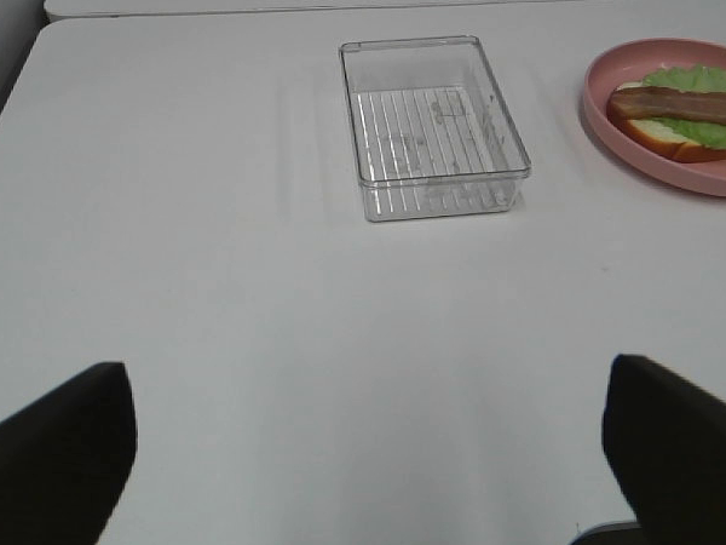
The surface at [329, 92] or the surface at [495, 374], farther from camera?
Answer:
The surface at [329, 92] sits farther back.
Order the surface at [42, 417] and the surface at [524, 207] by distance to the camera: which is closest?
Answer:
The surface at [42, 417] is in front.
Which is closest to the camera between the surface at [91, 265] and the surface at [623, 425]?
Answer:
The surface at [623, 425], I think.
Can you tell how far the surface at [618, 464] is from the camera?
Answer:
4.6 inches, roughly.
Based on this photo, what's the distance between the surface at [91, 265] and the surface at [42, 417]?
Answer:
Around 15.3 inches.
